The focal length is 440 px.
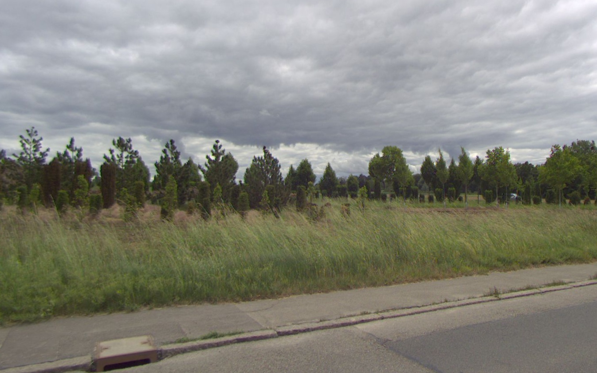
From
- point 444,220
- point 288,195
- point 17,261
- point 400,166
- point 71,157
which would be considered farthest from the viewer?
point 400,166

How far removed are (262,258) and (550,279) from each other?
16.2 feet

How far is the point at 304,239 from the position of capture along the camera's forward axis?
7987 millimetres

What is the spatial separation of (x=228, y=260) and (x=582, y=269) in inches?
264

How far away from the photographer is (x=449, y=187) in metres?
48.5

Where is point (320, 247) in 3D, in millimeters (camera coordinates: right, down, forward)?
(405, 1023, 7651)

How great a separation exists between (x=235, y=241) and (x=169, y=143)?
22.3 m

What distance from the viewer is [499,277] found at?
7344mm

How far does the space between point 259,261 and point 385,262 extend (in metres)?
2.34

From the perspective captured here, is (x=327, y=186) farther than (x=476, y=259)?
Yes

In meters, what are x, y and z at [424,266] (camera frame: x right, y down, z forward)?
(2.33, 1.41, 7.82)

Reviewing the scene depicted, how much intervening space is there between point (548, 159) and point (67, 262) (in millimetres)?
38392

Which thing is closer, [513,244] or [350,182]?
[513,244]

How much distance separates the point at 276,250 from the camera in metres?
7.63

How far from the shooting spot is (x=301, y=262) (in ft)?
24.1

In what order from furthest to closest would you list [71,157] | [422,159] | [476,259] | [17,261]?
[422,159]
[71,157]
[476,259]
[17,261]

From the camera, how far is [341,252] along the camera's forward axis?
7.79m

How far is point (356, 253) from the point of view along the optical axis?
25.9 ft

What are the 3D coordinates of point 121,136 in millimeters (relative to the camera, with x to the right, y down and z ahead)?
(-11054, -3021, 28906)

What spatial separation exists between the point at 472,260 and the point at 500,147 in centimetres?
3130

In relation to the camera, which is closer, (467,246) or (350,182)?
(467,246)

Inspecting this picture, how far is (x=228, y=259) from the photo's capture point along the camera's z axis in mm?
7118

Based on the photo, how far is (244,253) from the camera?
7.20 metres
